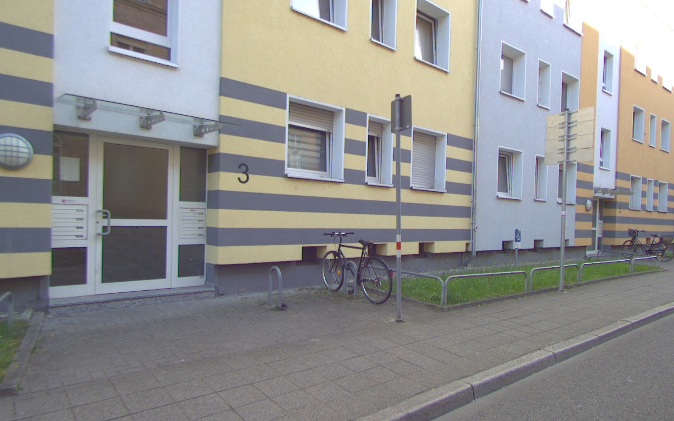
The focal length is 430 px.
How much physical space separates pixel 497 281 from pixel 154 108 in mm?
6490

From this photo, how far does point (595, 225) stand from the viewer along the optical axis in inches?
630

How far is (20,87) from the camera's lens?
199 inches

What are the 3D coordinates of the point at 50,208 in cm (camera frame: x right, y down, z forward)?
(-368, -2, 563)

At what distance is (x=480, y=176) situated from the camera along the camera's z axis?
11.0 meters

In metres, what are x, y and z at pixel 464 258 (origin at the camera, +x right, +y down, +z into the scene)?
(3.28, 1.18, 10.83)

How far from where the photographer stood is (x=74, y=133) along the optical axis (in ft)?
19.0

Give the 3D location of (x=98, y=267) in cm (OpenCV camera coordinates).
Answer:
(-327, 75, 598)

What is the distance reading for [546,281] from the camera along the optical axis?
8.82 meters

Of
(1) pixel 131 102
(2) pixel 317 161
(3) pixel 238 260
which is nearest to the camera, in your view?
(1) pixel 131 102

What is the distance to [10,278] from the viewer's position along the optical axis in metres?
5.16

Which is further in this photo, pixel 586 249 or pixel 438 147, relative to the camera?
pixel 586 249

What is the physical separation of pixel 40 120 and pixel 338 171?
15.3 feet

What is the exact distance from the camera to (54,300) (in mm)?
5512

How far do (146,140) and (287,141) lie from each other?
217 centimetres

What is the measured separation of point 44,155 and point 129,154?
229cm

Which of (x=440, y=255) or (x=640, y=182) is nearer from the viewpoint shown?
(x=440, y=255)

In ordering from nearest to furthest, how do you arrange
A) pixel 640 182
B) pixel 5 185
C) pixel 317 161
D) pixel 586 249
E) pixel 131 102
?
pixel 5 185 → pixel 131 102 → pixel 317 161 → pixel 586 249 → pixel 640 182

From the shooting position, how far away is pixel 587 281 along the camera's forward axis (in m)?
9.15

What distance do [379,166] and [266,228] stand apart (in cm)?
313

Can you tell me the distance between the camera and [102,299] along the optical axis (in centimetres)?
567

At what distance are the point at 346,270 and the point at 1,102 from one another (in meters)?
4.93

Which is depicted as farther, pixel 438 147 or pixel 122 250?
pixel 438 147
